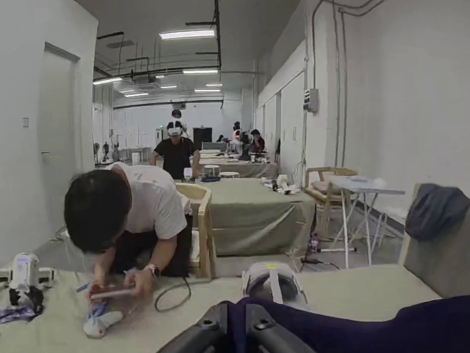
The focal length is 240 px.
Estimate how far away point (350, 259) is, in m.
1.98
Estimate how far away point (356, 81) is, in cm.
303.3
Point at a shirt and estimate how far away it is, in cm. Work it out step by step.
Location: (158, 208)
Endpoints: (142, 165), (165, 239)
Size in pixels = √((165 - 142)² + (239 - 165)²) = 77 px
Actual size ≈ 29.9 cm
Depth = focal length × actual size / size in pixels = 240 × 29.9 / 77 = 93.2 cm
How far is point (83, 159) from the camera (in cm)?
291.4
